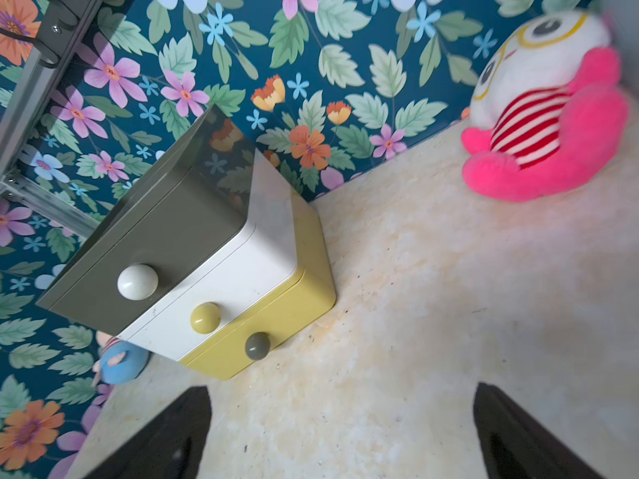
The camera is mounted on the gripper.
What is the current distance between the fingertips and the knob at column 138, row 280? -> 21.9 centimeters
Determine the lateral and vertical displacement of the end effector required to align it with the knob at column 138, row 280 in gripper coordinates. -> left by 16.8 centimeters / down by 4.4 centimeters
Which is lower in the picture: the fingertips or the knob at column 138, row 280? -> the fingertips
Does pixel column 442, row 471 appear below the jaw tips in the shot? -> yes
